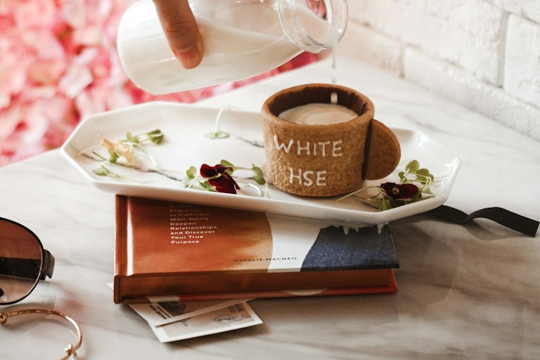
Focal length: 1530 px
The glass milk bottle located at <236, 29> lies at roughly 93.6 cm from the camera.
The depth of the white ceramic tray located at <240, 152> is 101.9 cm.
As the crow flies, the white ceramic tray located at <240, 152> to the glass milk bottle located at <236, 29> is 11.9 cm.
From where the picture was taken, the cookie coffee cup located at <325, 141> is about 92.3 cm away.
